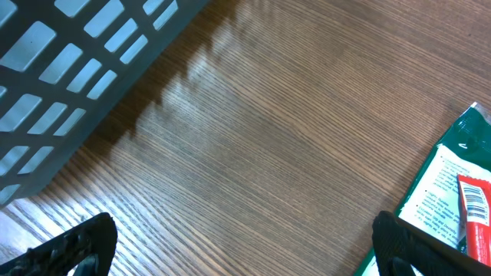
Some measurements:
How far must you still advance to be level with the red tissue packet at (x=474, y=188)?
92 mm
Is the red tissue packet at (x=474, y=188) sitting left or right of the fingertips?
right
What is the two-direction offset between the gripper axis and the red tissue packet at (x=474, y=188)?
186 mm to the right / 52 mm down
